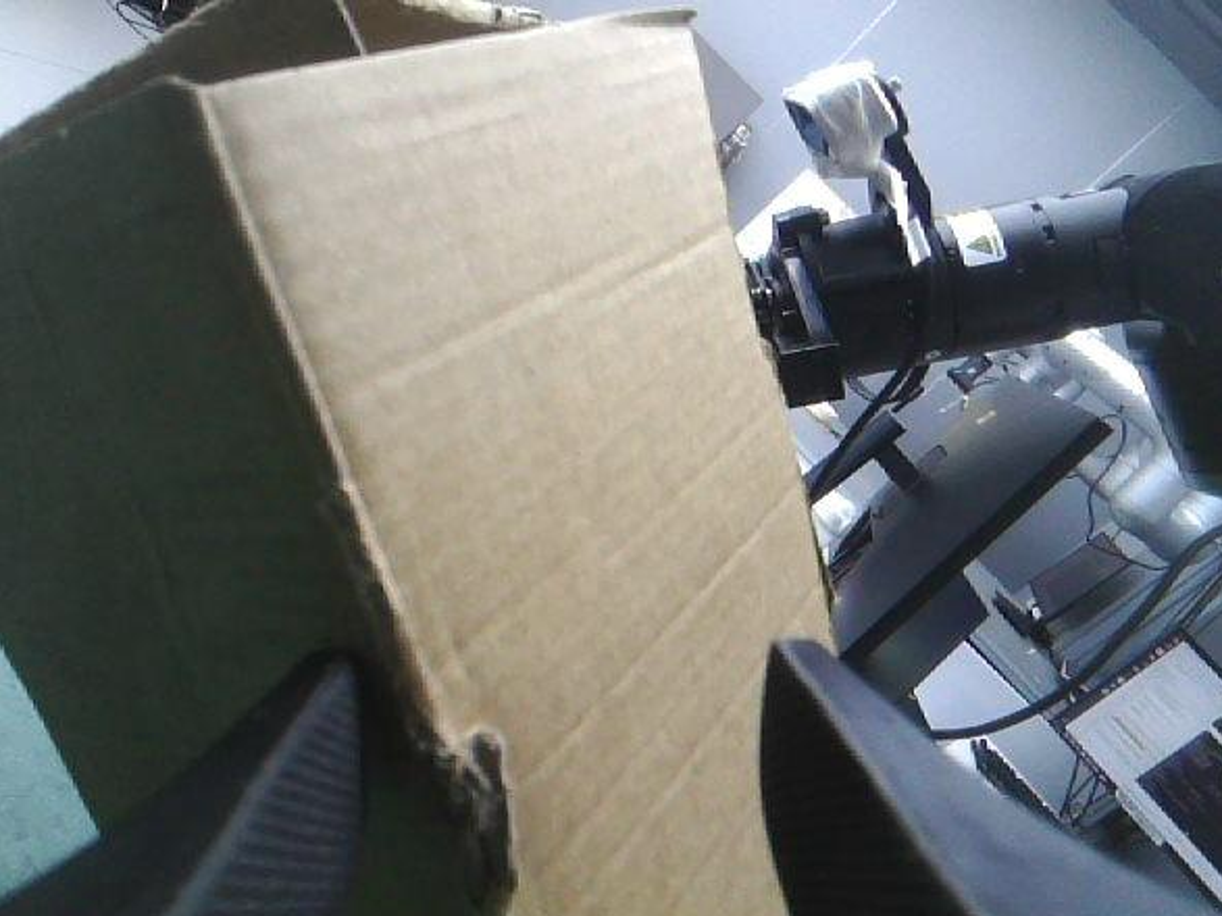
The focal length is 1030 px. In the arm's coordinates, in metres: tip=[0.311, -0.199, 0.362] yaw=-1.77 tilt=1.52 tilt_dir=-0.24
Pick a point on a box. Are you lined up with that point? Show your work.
Box: pixel (359, 354)
Where the gripper would land if lowered vertically: (423, 854)
Gap right in the image ≈ -0.045 m
Gap up in the image ≈ 0.010 m
Image right, in the arm's axes = (cos(yaw), sin(yaw)) = (cos(-1.77), sin(-1.77)) = (-0.198, -0.980)
Image up, in the arm's axes = (-sin(yaw), cos(yaw)) = (0.980, -0.198)
Move = gap right · image right + gap up · image up = -0.045 · (-0.198, -0.980) + 0.010 · (0.980, -0.198) = (0.019, 0.042) m
Target = tip + move = (0.311, -0.199) + (0.019, 0.042) = (0.330, -0.157) m
Length of the move = √(0.019² + 0.042²) = 0.046 m
Lined up (within 0.02 m)? 0.046 ≥ 0.02, so no
